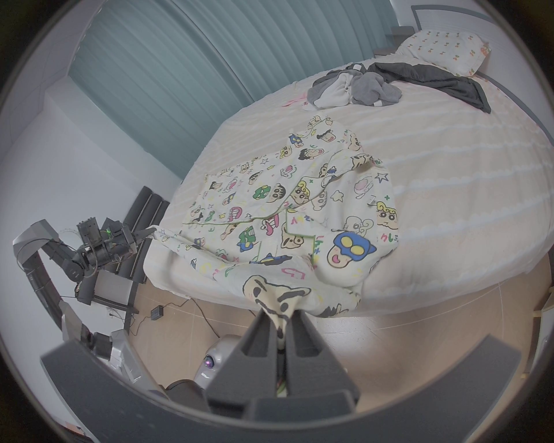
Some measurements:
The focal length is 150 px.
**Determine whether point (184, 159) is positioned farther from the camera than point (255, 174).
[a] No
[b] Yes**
[b]

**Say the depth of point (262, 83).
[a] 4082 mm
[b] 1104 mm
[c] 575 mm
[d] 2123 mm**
[b]

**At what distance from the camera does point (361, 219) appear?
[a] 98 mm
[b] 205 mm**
[b]

